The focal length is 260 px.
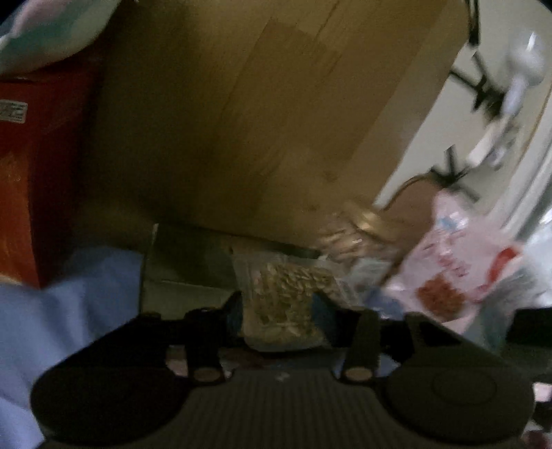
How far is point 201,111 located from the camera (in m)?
0.232

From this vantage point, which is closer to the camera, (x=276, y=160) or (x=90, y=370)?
(x=90, y=370)

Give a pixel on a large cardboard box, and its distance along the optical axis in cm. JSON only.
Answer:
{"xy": [262, 114], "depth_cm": 25.0}

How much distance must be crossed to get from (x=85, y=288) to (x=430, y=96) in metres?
0.476

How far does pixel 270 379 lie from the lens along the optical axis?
0.193 feet

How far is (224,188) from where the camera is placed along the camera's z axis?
0.977ft

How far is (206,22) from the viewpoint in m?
0.172

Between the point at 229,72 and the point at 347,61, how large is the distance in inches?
4.98

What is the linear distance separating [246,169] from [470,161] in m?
0.385

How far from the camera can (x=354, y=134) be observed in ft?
0.959

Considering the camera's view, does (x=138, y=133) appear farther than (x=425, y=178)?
No

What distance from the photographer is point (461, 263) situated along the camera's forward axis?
0.358m

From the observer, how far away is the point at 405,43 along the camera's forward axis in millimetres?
216

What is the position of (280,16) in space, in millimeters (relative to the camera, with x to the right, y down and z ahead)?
(-2, -215, 182)

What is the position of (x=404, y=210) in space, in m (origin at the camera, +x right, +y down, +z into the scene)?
(0.199, -0.044, 0.387)

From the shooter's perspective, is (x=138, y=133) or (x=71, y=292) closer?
(x=71, y=292)

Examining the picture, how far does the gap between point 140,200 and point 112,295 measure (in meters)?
0.120

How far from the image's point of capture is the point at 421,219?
39.9 cm

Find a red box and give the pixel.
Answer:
[31, 173]
